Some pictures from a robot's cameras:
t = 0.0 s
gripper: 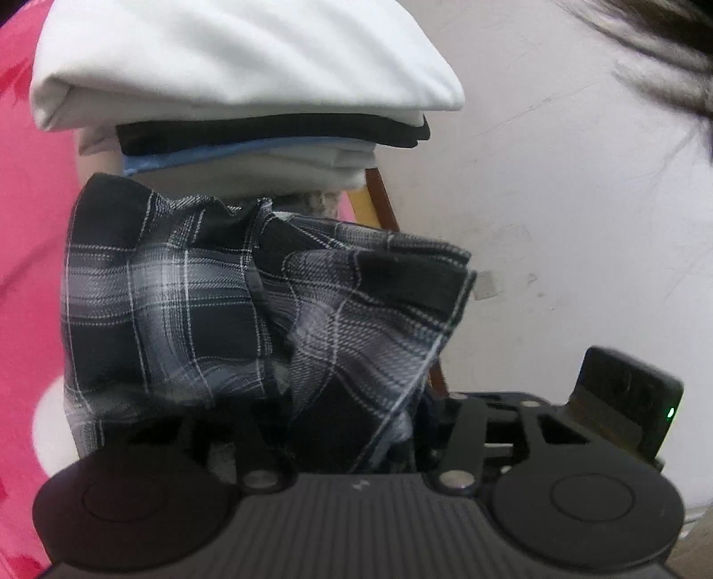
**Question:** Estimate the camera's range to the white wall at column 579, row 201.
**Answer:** 756 millimetres.

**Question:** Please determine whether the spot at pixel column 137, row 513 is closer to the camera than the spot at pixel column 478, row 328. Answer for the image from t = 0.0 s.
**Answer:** Yes.

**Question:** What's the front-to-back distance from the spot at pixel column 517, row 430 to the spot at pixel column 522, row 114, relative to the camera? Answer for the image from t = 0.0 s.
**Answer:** 722 millimetres.

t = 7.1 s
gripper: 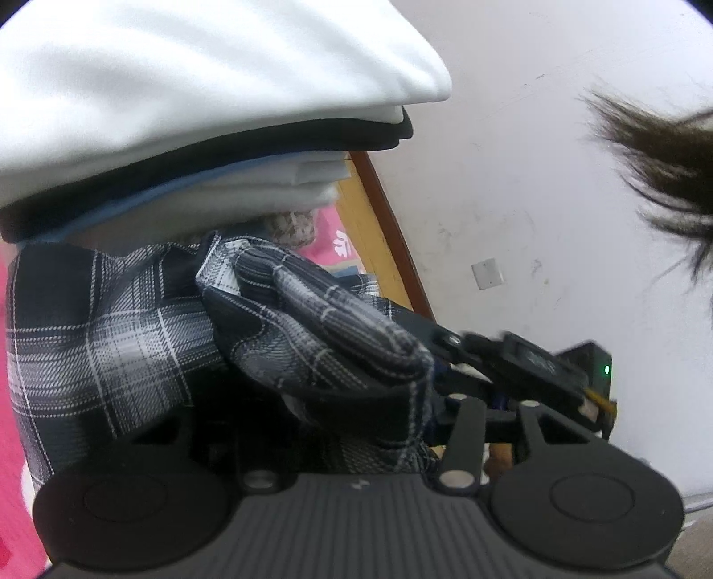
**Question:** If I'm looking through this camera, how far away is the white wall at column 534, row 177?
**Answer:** 799 millimetres.

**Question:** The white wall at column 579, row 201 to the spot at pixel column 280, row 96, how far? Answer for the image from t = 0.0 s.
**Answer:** 917 millimetres.

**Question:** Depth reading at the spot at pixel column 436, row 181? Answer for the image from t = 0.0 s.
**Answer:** 1063 millimetres.

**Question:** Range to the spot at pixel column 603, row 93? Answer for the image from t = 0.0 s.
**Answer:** 600 millimetres.

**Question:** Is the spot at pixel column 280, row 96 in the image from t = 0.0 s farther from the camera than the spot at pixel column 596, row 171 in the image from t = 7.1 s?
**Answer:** No.

